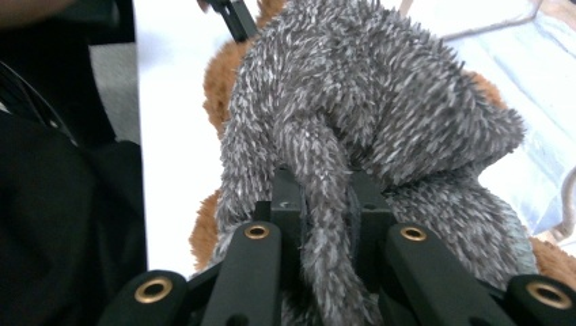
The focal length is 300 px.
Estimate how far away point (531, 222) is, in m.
0.217
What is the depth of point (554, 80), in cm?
29.4
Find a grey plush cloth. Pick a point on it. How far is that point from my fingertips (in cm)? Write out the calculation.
Where the fingertips would meet: pixel (310, 185), depth ≈ 11.2 cm
Grey plush cloth: pixel (356, 95), depth ≈ 9.4 cm
Forward = object depth - fingertip depth = 9.4 - 11.2 = -1.8 cm
Right of the fingertips ≈ 1.3 cm
Down from the fingertips ≈ -3.0 cm
Distance = √(forward² + right² + down²) = √((-1.8)² + 1.3² + (-3.0)²) = 3.7 cm
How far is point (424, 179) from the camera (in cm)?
10.3
